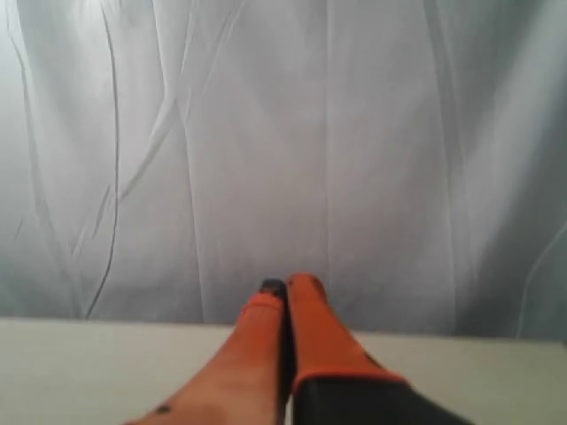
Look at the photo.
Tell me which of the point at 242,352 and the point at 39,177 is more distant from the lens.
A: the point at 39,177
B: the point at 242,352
A: the point at 39,177
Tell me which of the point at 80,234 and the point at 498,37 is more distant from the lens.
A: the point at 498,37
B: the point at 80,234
B: the point at 80,234
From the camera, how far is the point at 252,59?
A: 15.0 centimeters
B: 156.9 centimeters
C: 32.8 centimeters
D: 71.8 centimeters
D: 71.8 centimeters
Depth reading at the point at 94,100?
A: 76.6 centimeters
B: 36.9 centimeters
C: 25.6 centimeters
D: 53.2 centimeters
A: 76.6 centimeters
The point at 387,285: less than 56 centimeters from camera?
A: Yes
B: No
B: No
